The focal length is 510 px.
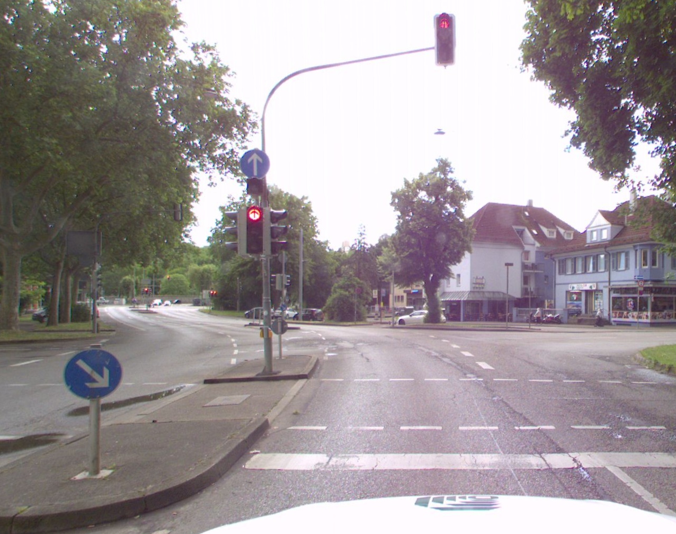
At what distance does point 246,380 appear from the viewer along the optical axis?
10826 millimetres

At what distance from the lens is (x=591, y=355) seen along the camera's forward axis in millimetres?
14729

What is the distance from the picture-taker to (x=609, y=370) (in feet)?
36.5

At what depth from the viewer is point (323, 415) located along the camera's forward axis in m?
7.08

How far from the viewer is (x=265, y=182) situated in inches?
447

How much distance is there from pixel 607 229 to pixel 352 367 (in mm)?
40642

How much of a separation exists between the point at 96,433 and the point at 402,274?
32469mm

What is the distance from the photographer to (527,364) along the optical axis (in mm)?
12263

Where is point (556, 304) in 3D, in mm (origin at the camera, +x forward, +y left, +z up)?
(50578, -23038, -3802)

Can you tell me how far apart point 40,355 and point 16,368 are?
165 inches

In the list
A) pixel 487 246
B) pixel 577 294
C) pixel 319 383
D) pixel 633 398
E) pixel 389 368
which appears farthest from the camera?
pixel 487 246

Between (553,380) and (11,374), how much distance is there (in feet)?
41.5

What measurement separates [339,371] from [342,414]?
4.70 metres

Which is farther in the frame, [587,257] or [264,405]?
[587,257]

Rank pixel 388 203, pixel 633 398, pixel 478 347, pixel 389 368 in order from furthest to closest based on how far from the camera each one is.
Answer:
pixel 388 203
pixel 478 347
pixel 389 368
pixel 633 398

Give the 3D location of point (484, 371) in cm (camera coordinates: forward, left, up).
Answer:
(1100, -330, -229)

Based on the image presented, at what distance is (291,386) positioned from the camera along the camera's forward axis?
9739 mm

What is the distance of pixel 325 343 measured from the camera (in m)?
20.5

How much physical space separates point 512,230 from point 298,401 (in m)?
54.5

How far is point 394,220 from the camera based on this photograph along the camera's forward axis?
38650 millimetres

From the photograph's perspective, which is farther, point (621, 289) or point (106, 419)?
point (621, 289)

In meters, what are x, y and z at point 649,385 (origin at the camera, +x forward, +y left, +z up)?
(8.73, -5.96, -2.22)

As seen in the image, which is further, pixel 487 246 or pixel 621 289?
pixel 487 246
